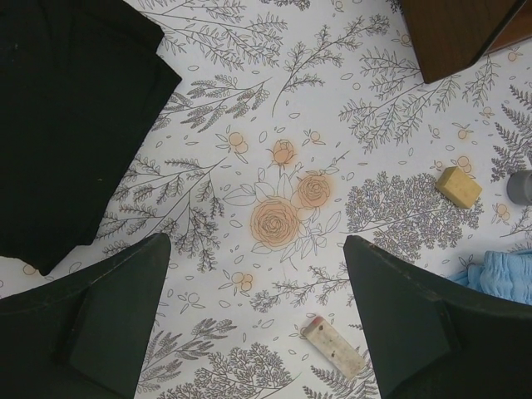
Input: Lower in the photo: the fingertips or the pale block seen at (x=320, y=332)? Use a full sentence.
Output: In the photo, the pale block seen at (x=320, y=332) appears lower than the fingertips.
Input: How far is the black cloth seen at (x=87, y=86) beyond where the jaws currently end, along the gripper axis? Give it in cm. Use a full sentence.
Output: The approach depth from the fingertips to the black cloth seen at (x=87, y=86) is about 11.7 cm.
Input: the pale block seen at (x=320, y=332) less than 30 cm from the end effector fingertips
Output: yep
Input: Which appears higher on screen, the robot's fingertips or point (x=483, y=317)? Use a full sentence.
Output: In the image, the robot's fingertips appear higher than point (x=483, y=317).
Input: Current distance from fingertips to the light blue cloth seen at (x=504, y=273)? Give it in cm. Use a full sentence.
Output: The light blue cloth seen at (x=504, y=273) is located 22.2 cm from the end effector's fingertips.
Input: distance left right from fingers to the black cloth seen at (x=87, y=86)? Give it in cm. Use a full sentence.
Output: The left-right offset of the black cloth seen at (x=87, y=86) with respect to the end effector is 11.6 cm to the left.
